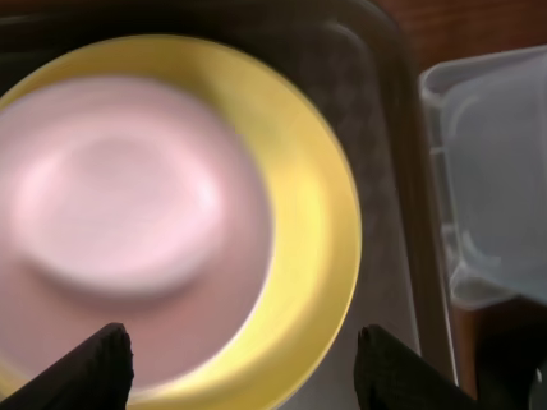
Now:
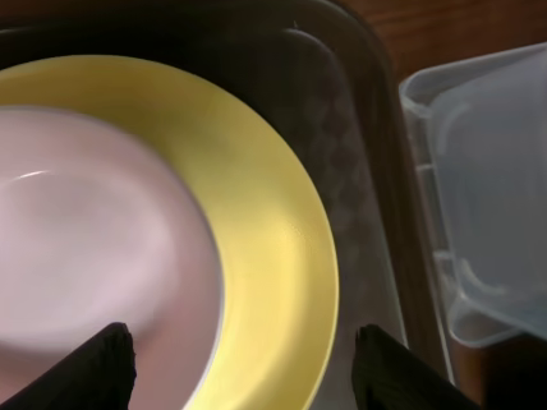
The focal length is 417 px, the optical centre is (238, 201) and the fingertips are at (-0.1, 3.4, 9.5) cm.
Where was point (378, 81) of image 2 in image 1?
[402, 71]
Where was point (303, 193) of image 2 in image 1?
[332, 165]
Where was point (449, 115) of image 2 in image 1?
[460, 105]
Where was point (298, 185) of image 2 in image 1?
[330, 158]
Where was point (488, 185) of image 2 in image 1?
[492, 168]
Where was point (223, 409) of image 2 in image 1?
[255, 348]
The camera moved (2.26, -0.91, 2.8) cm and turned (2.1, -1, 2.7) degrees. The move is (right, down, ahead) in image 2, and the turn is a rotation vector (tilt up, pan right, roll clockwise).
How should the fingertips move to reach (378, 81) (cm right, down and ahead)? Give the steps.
Same point in image 1: (402, 71)
Lens distortion: small
Without the rotation = (402, 71) rotated by (-2.1, 1, -2.7) degrees = (403, 79)
Disparity in x = 403 − 378 = 25 px
Pixels from centre = 403 − 238 = 165 px
Depth = (focal length × move right − pixels from centre × move ahead) ÷ disparity = (417 × 2.26 − 165 × 2.8) ÷ 25 = (942.42 − 462) ÷ 25 = 480.42 ÷ 25 = 19.2 cm
Right of the camera = (x − centre x) × depth ÷ focal length = (378 − 238) × 19.2 ÷ 417 = 6.4 cm
Down from the camera = (y − centre y) × depth ÷ focal length = (81 − 201) × 19.2 ÷ 417 = -5.5 cm
From the fingertips = (right, down, depth) − fingertips = (6.4, -5.5, 19.2) − (-0.1, 3.4, 9.5) = (6.5, -8.9, 9.7) cm
Would closing now pinch that exact spot? no
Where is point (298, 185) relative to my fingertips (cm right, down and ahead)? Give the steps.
Same point in image 1: (330, 158)
Lens distortion: small
Without the rotation = (330, 158) rotated by (-2.1, 1, -2.7) degrees = (336, 169)
Disparity in x = 336 − 298 = 38 px
Pixels from centre = 336 − 238 = 98 px
Depth = (focal length × move right − pixels from centre × move ahead) ÷ disparity = (417 × 2.26 − 98 × 2.8) ÷ 38 = (942.42 − 274.4) ÷ 38 = 668.02 ÷ 38 = 17.6 cm
Right of the camera = (x − centre x) × depth ÷ focal length = (298 − 238) × 17.6 ÷ 417 = 2.5 cm
Down from the camera = (y − centre y) × depth ÷ focal length = (185 − 201) × 17.6 ÷ 417 = -0.7 cm
From the fingertips = (right, down, depth) − fingertips = (2.5, -0.7, 17.6) − (-0.1, 3.4, 9.5) = (2.6, -4.1, 8.1) cm
Would closing now pinch that exact spot? no
